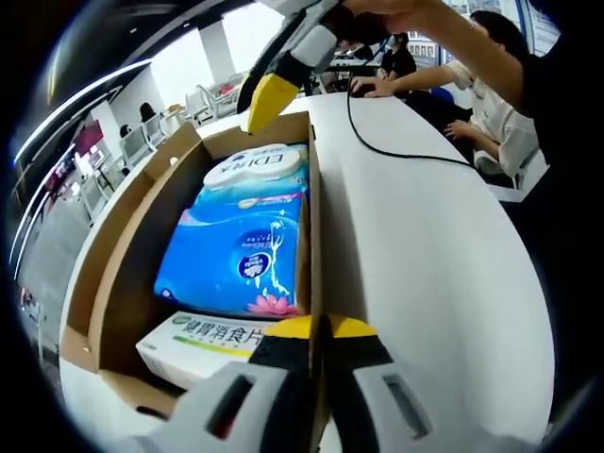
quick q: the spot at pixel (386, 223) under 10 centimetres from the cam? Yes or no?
no

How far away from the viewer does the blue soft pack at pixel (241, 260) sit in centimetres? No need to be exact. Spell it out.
thirteen centimetres

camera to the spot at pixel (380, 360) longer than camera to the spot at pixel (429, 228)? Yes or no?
no

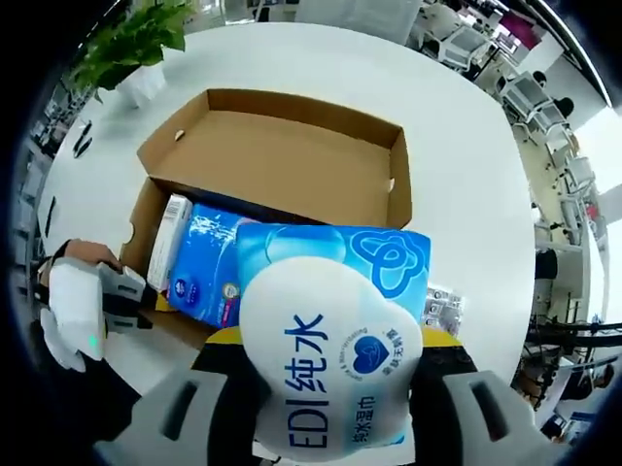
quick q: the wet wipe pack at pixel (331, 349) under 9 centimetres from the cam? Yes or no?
yes

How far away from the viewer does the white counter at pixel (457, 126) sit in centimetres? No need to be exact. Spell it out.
thirty-seven centimetres

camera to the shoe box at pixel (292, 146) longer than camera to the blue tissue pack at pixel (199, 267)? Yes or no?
yes

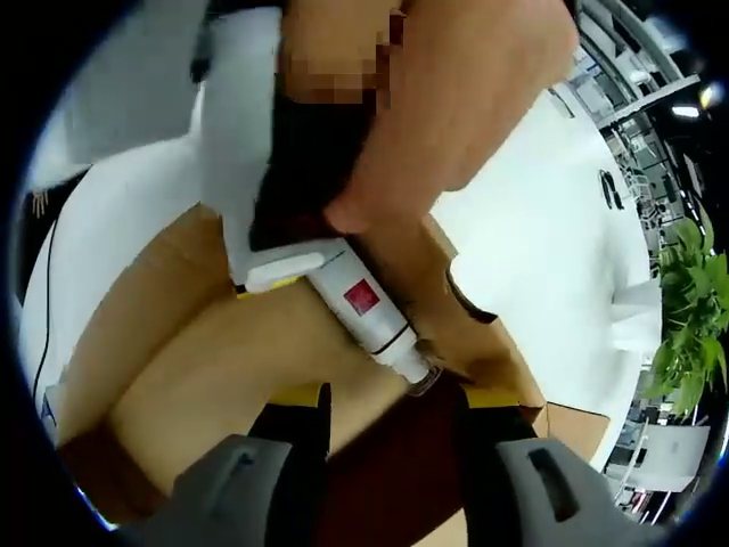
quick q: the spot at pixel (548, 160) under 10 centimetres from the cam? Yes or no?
no

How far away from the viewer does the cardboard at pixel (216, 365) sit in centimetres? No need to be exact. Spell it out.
twelve centimetres

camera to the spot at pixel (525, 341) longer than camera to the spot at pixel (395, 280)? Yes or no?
yes

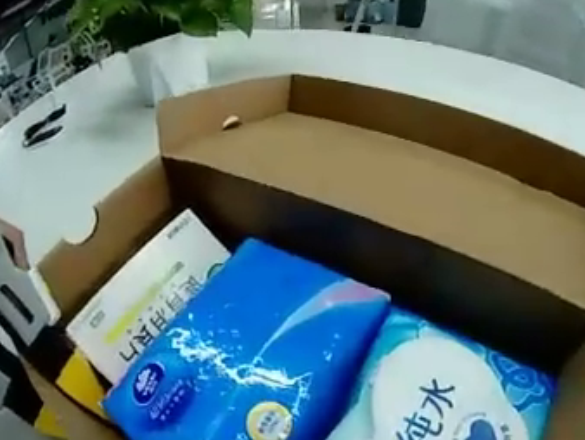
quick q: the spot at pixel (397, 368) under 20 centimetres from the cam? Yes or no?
yes

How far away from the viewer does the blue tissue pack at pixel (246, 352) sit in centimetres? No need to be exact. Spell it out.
sixteen centimetres

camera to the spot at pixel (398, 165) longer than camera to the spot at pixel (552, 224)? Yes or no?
yes

